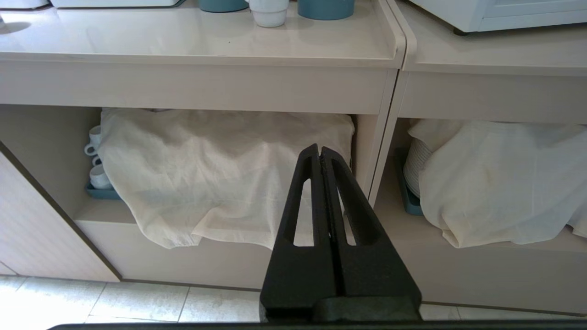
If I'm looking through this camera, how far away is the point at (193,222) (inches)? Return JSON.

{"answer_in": 32.4}

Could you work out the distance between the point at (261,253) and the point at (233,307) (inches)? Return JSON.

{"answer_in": 12.3}

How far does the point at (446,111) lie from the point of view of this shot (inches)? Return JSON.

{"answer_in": 19.8}

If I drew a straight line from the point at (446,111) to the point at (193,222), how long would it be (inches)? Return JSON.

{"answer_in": 26.4}

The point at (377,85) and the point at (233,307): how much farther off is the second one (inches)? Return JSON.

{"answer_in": 21.9}

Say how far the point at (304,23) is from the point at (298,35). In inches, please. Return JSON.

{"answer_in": 2.4}

